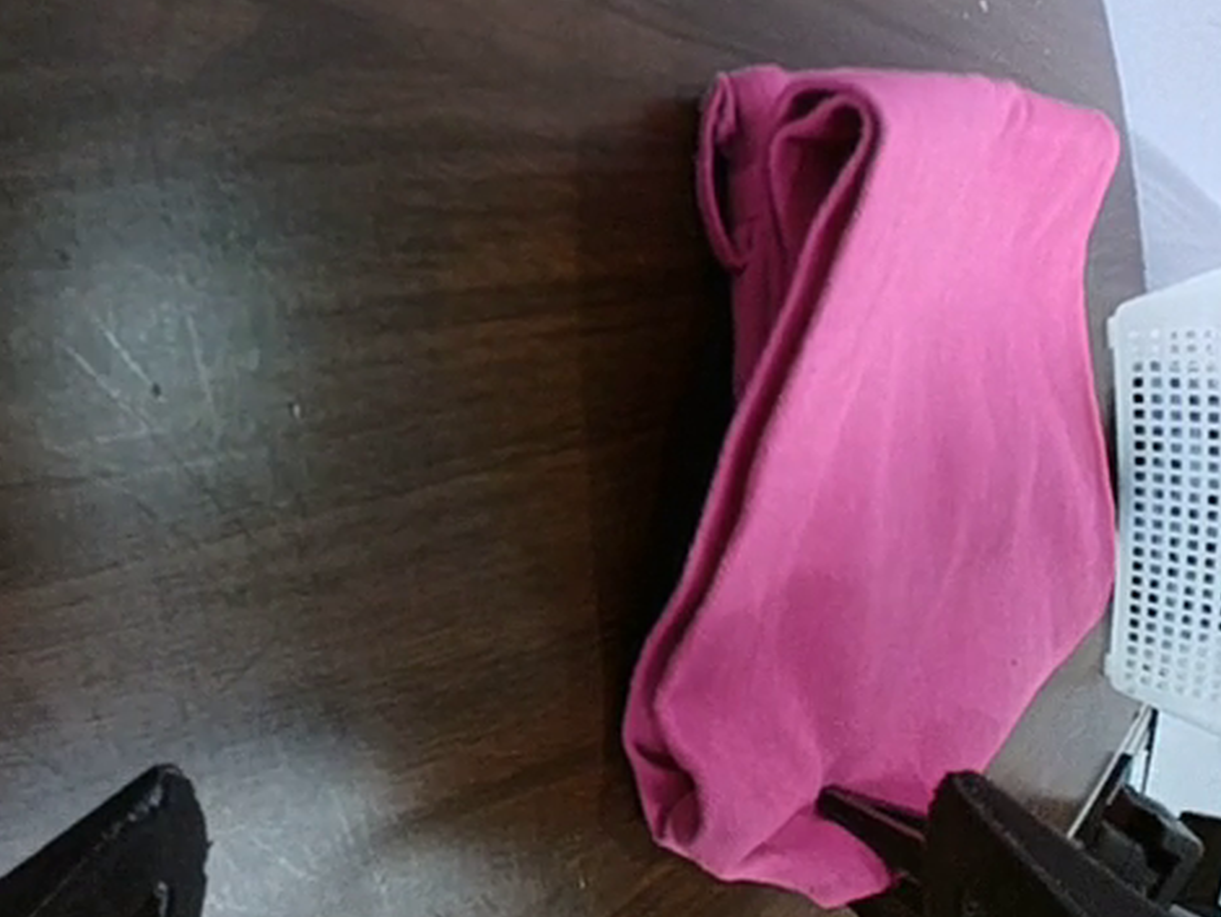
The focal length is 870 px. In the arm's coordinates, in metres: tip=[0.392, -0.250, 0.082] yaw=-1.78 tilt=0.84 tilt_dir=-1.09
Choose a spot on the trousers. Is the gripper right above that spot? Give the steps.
Trousers: pixel (897, 461)
Where the gripper would land: (296, 685)
Offset right in the picture: about 0.167 m
Offset up in the picture: about 0.040 m
Picture right, in the arm's axes = (cos(yaw), sin(yaw)) = (cos(-1.78), sin(-1.78)) = (-0.208, -0.978)
Picture up, in the arm's axes = (-sin(yaw), cos(yaw)) = (0.978, -0.208)
Move = offset right * picture right + offset up * picture up = 0.167 * (-0.208, -0.978) + 0.040 * (0.978, -0.208) = (0.004, -0.172) m
New position = tip + move = (0.392, -0.250) + (0.004, -0.172) = (0.396, -0.422) m
Distance to move = sqrt(0.004^2 + (-0.172)^2) = 0.172 m
Lined up (within 0.02 m)? 0.172 >= 0.02, so no
